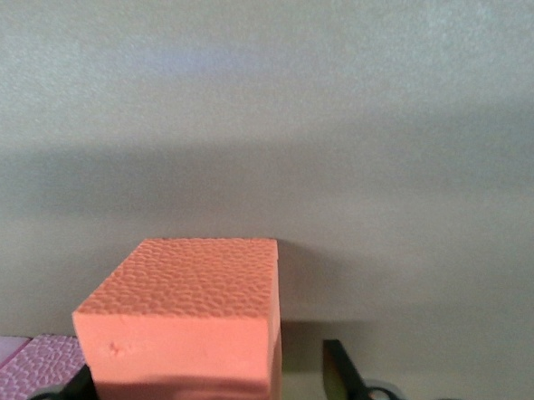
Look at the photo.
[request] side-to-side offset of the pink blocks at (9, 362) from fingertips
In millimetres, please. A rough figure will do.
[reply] left by 102
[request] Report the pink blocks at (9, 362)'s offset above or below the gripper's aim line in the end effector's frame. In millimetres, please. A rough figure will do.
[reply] down by 9
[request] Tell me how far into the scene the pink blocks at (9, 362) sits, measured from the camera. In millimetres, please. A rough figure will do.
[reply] 165
